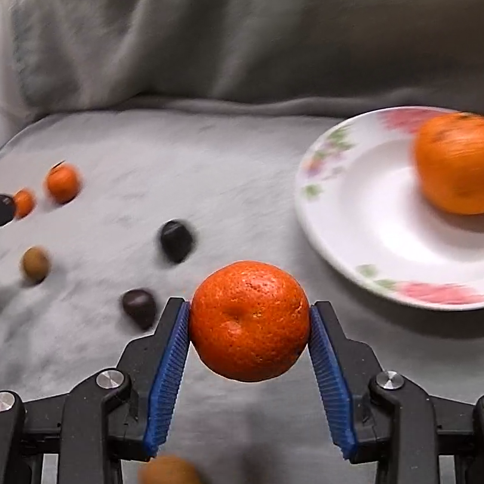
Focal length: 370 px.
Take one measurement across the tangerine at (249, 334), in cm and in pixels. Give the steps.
Actual size ~ 3.9 cm
Edge pixels: (249, 261), (249, 382)
Apparent size = 382 - 261 = 121 px
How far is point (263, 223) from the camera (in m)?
0.252
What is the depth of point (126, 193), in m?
0.311
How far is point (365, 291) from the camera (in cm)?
19.7
